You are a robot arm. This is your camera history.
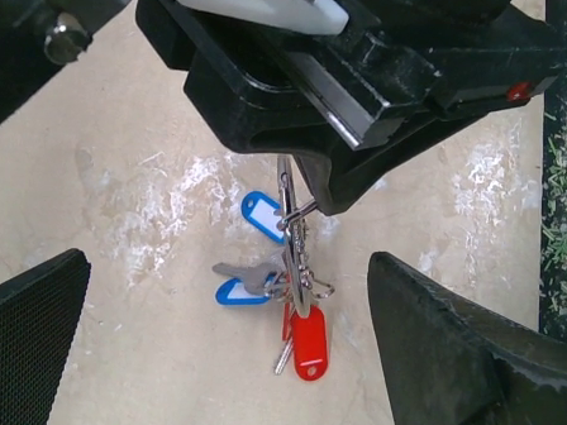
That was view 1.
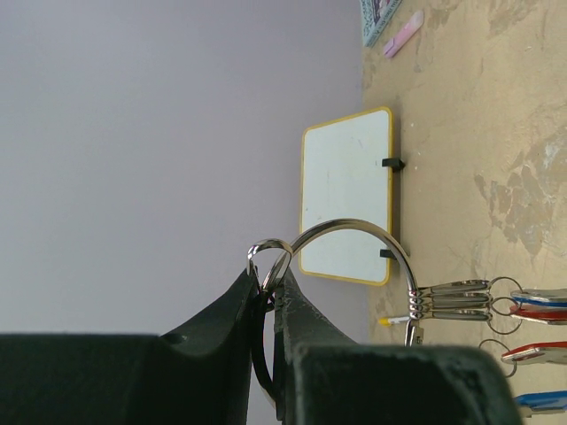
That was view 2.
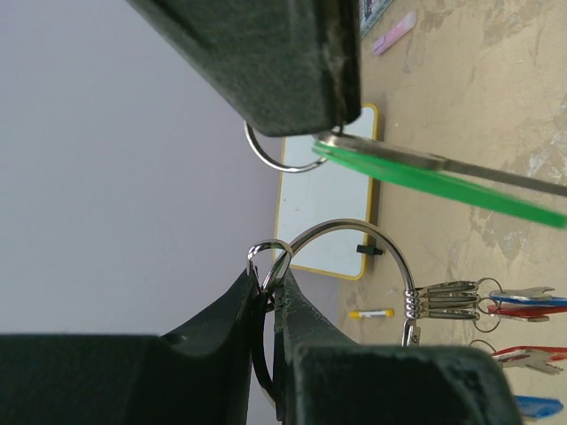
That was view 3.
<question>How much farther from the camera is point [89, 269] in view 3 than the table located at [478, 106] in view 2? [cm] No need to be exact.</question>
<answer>24 cm</answer>
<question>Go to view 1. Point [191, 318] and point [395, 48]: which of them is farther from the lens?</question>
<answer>point [191, 318]</answer>
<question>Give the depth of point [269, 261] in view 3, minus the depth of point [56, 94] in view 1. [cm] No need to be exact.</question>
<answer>32 cm</answer>
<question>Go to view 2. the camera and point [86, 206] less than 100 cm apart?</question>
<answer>yes</answer>
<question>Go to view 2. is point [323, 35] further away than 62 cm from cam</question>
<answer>yes</answer>
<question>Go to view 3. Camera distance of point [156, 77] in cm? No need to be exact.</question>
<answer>around 68 cm</answer>
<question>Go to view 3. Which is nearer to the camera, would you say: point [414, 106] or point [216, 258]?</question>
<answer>point [414, 106]</answer>
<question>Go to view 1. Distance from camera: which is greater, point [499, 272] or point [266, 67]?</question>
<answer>point [499, 272]</answer>
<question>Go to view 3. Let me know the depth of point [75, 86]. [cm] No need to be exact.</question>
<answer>around 65 cm</answer>
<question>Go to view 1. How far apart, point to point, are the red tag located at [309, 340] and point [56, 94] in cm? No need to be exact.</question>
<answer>around 28 cm</answer>
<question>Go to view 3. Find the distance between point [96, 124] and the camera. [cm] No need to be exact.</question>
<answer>around 65 cm</answer>
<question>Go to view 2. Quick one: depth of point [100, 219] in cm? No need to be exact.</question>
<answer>around 67 cm</answer>
